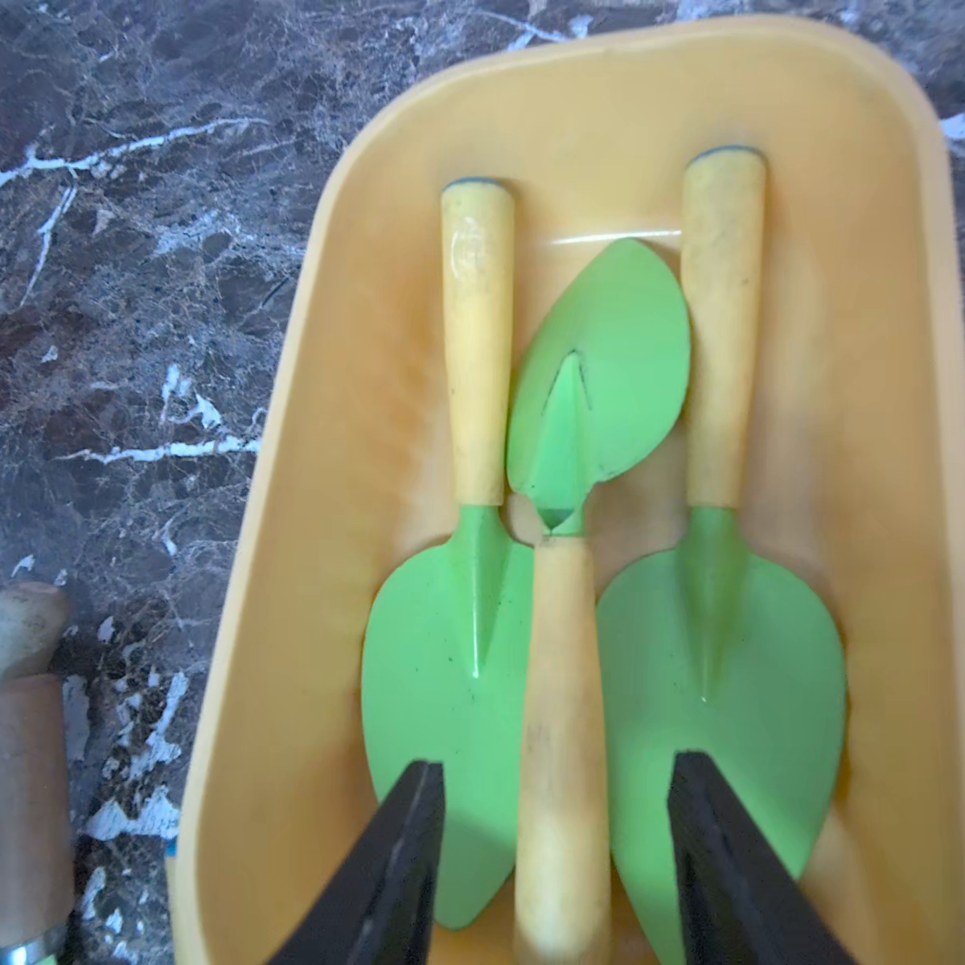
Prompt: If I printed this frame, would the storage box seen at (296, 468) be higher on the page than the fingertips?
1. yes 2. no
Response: 1.

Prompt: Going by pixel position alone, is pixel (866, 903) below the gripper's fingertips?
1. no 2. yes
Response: 2.

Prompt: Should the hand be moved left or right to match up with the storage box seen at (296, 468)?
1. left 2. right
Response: 1.

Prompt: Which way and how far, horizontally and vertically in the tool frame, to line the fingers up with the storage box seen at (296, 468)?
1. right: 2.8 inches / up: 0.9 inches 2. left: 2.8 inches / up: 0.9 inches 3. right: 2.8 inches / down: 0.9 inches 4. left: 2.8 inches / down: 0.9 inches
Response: 2.

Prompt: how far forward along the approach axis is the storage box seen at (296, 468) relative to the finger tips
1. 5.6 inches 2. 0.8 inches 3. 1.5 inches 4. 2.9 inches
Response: 4.

